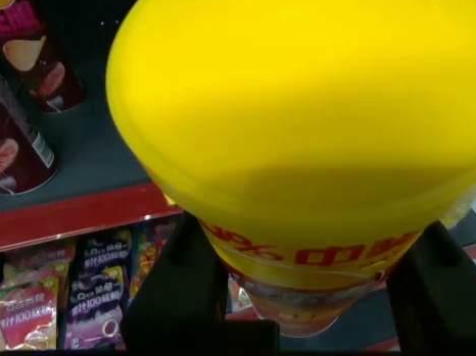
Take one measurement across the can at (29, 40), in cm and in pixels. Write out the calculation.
Actual size ≈ 6.1 cm
Endpoints: (4, 56), (49, 29)
Apparent size = sqrt((49 - 4)^2 + (56 - 29)^2) = 52 px
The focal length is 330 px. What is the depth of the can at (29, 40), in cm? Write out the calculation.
Distance from the camera = focal length * actual size / apparent size = 330 * 6.1 / 52 = 38.7 cm
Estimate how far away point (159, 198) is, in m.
0.358
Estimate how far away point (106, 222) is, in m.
0.351
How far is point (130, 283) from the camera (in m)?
0.697
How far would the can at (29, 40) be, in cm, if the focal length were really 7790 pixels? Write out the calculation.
Distance from the camera = focal length * actual size / apparent size = 7790 * 6.1 / 52 = 913.8 cm
